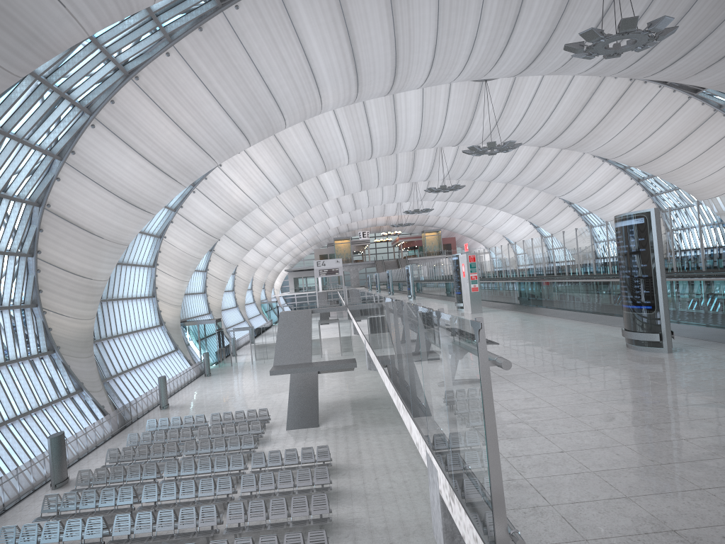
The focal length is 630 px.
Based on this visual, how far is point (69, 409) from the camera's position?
2863 centimetres

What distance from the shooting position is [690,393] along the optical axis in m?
5.69

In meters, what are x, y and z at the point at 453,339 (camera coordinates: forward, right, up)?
(3.30, 0.48, -0.36)

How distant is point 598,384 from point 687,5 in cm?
2852

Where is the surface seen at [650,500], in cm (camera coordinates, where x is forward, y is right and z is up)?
(329, 151, -120)

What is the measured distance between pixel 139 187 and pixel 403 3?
14.5m

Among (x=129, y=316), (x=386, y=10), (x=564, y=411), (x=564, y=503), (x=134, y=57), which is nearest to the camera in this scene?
(x=564, y=503)

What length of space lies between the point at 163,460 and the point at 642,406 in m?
20.7

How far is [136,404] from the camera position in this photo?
1329 inches

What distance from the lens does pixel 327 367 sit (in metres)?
25.9

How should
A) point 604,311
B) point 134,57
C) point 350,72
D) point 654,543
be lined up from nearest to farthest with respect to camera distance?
point 654,543 < point 604,311 < point 134,57 < point 350,72

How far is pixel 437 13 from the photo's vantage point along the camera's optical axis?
27398 millimetres

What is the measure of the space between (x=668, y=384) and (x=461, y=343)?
4.01 metres

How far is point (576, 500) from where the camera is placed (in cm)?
338

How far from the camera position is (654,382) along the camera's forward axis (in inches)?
248

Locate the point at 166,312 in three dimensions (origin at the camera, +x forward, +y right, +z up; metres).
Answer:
(48.37, -15.14, -3.08)

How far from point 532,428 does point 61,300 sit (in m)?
29.0

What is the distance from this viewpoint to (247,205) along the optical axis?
160 ft

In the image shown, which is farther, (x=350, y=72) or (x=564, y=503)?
(x=350, y=72)

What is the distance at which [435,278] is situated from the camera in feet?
138

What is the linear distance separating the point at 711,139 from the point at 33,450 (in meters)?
48.1

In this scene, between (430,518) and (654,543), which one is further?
(430,518)

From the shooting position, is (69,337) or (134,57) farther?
(69,337)
